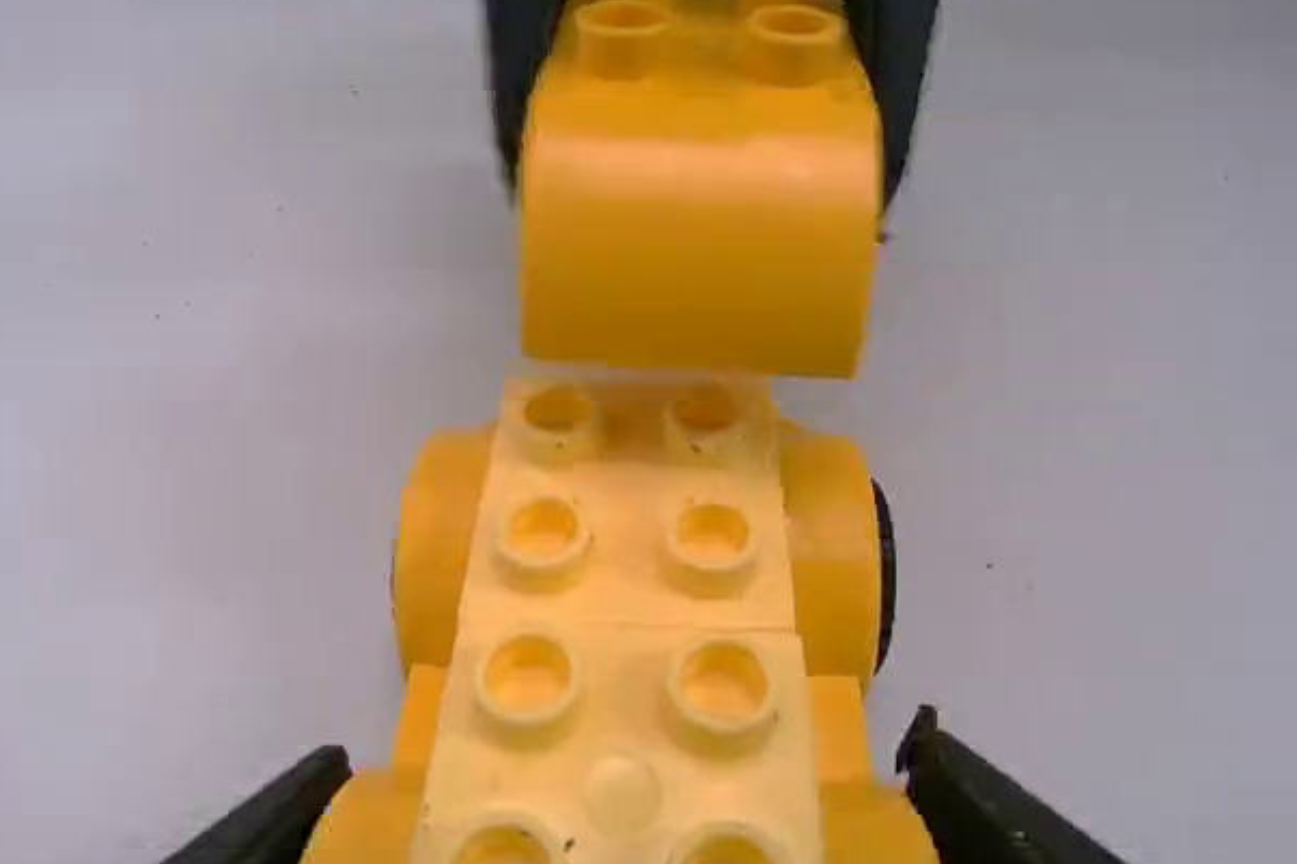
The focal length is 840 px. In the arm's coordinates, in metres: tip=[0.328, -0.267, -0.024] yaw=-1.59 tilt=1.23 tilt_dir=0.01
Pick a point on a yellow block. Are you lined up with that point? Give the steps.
Yellow block: pixel (701, 184)
Where the gripper would land if lowered straight down: (630, 783)
Offset right in the picture ≈ 0.010 m
Offset up in the picture ≈ 0.027 m
Picture right, in the arm's axes = (cos(yaw), sin(yaw)) = (cos(-1.59), sin(-1.59)) = (-0.019, -1.000)
Picture up, in the arm's axes = (-sin(yaw), cos(yaw)) = (1.000, -0.019)
Move = offset right × picture right + offset up × picture up = 0.010 × (-0.019, -1.000) + 0.027 × (1.000, -0.019) = (0.027, -0.011) m
New position = tip + move = (0.328, -0.267) + (0.027, -0.011) = (0.355, -0.278) m
Distance to move = √(0.027² + (-0.011)²) = 0.029 m
Lined up (within 0.02 m)? 0.029 ≥ 0.02, so no
